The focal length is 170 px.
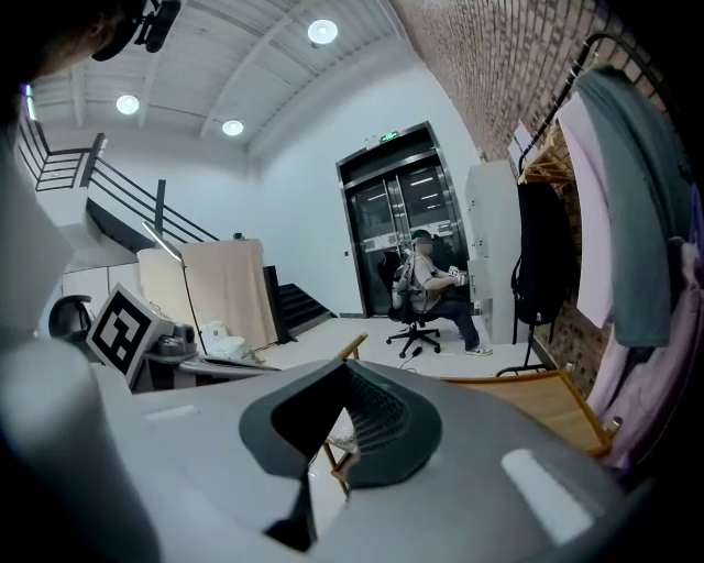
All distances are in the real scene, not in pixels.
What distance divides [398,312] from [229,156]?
19.516 feet

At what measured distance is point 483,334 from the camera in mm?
1623

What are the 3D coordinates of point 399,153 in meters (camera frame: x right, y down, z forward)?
(0.937, -2.209, 2.533)

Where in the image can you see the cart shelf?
[538, 401]

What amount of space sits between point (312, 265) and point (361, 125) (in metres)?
3.09

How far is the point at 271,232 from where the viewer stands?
4138 mm

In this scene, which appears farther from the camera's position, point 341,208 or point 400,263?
point 341,208

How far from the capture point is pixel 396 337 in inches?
79.82

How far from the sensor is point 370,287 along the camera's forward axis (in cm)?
328.7

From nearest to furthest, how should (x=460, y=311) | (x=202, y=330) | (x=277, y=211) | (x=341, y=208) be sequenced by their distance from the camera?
(x=460, y=311), (x=202, y=330), (x=341, y=208), (x=277, y=211)

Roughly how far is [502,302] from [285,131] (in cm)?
565.6

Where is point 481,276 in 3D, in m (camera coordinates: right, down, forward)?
(1.411, 0.010, 1.485)

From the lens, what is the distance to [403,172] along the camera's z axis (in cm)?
263.7

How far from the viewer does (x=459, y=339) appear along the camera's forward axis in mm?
1696

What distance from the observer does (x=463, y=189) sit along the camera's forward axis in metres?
2.06

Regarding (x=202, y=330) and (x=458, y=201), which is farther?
(x=458, y=201)

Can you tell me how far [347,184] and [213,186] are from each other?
3.54m

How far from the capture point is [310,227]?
3.53 metres
